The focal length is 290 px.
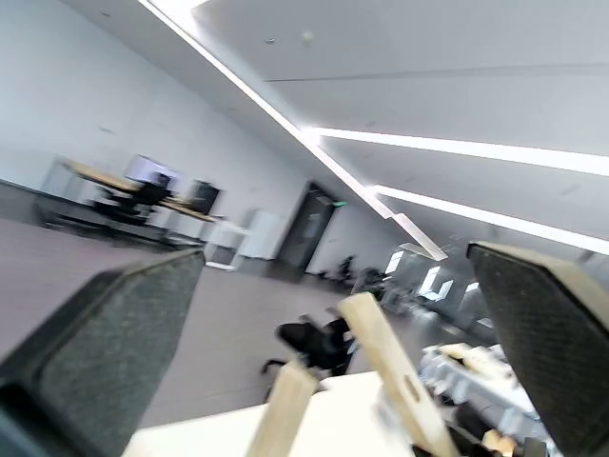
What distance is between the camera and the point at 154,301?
0.065 meters

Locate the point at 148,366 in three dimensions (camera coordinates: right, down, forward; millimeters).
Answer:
(-36, 26, 62)

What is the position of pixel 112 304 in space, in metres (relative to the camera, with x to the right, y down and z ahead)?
(-0.037, 0.011, 0.053)

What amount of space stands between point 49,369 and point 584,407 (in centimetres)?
9.0

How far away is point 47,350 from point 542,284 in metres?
0.090

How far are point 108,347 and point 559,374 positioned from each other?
0.087m

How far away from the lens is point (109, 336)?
52 mm

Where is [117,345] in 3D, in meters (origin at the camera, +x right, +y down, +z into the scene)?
(-0.037, 0.019, 0.053)

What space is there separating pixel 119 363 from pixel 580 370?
0.282 feet

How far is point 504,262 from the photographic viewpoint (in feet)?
0.245

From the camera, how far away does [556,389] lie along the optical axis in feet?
0.192

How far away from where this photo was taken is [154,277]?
65 mm

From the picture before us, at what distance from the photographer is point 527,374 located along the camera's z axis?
0.067 m

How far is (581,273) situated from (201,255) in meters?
0.099

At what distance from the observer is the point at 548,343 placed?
6.0cm

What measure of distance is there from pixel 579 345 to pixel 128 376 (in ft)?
0.281

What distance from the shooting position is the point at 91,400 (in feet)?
0.157

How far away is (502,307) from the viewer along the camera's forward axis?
7.7 cm
